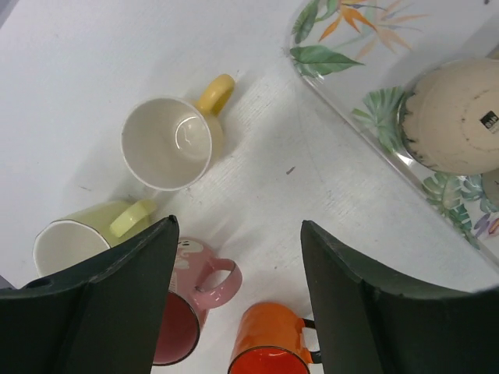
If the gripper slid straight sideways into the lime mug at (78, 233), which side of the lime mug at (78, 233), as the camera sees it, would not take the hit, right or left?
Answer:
Left.
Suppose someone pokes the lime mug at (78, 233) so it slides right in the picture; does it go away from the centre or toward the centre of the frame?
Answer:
Toward the centre.
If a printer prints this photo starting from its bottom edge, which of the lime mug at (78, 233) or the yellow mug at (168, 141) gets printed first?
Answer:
The lime mug.
